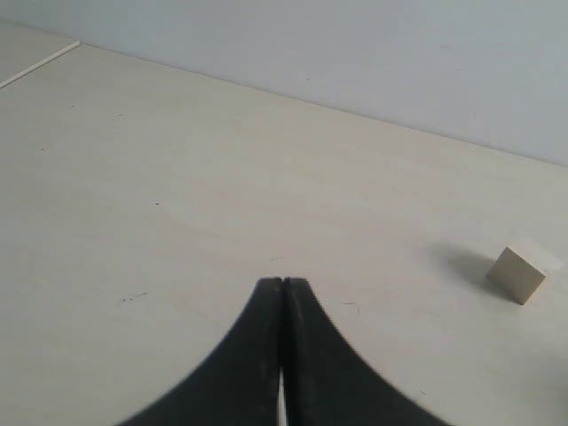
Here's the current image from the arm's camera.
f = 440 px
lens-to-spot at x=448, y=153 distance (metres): 0.624
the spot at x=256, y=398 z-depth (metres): 0.064
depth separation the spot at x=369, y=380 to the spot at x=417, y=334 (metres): 0.279
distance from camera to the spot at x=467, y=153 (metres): 0.633
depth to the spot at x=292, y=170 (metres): 0.508
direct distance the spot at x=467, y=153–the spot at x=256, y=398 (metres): 0.636
